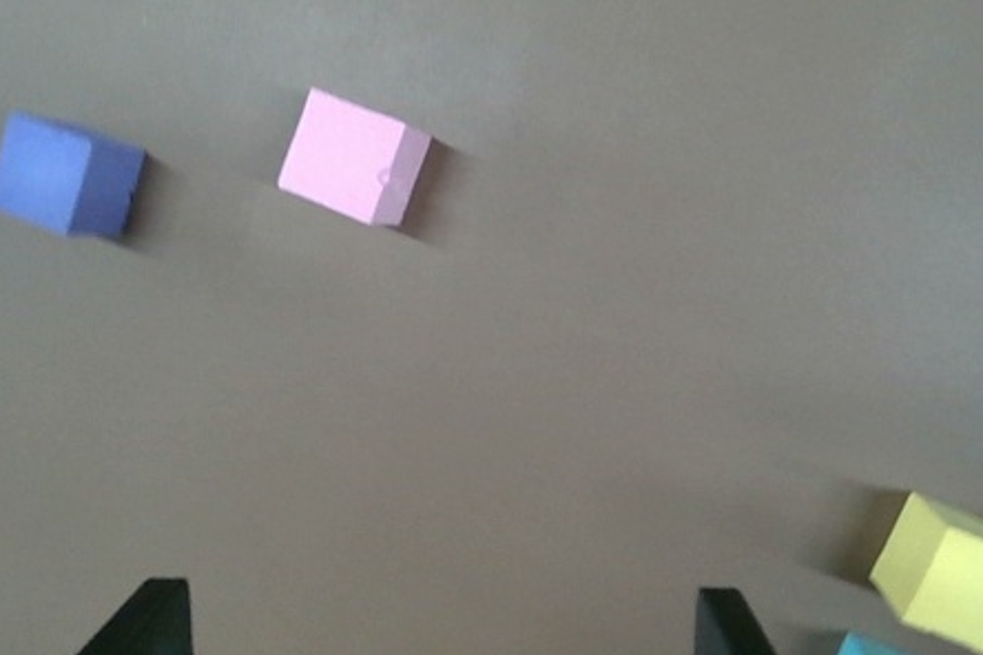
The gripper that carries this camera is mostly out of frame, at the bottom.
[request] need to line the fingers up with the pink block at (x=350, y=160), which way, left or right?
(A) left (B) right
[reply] A
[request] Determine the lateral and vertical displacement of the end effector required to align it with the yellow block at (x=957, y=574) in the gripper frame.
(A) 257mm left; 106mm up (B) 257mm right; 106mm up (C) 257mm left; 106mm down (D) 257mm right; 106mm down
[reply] D
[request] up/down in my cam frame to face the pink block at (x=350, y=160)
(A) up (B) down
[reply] A
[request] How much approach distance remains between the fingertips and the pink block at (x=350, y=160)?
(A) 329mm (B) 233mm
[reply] A
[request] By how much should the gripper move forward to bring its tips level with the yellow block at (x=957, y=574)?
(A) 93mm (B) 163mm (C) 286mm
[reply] C
